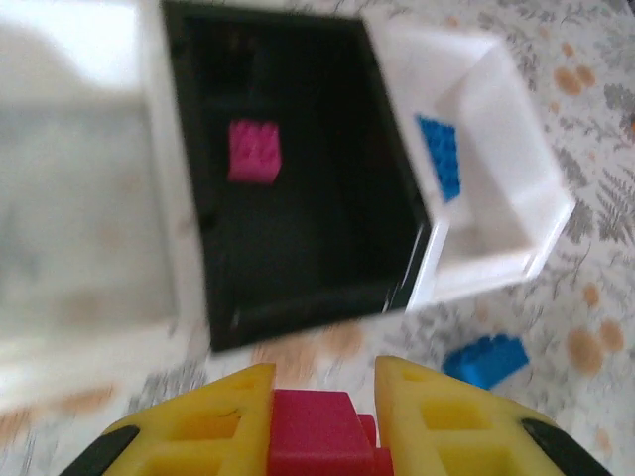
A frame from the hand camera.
The magenta brick seen at (316, 426) and the black bin seen at (317, 247) are 19.1 centimetres apart.
The vector from the stray blue brick seen at (484, 359) to the point at (263, 75) has a length of 23.7 centimetres.
Of the two, the point at (530, 325) and the magenta brick seen at (316, 426), the farther is the point at (530, 325).
Between the stray blue brick seen at (484, 359) and the point at (413, 238), the one closer to the camera is the point at (413, 238).
The straight-line distance between the point at (117, 407) and the point at (307, 245) is 14.2 centimetres.
The black bin seen at (317, 247) sits 26.3 centimetres from the camera.
The estimated depth of the point at (390, 138) from the camera is 21.7 centimetres.
The camera sees the point at (429, 108) at a depth of 33.9 centimetres.
